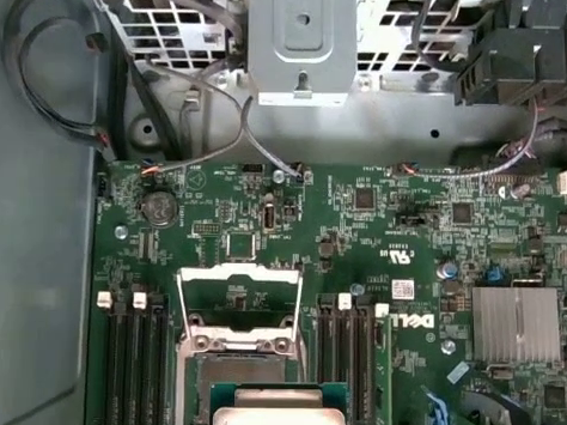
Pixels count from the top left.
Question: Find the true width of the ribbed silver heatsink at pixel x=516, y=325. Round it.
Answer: 5cm

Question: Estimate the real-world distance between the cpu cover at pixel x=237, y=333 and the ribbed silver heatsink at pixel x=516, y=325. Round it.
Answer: 16cm

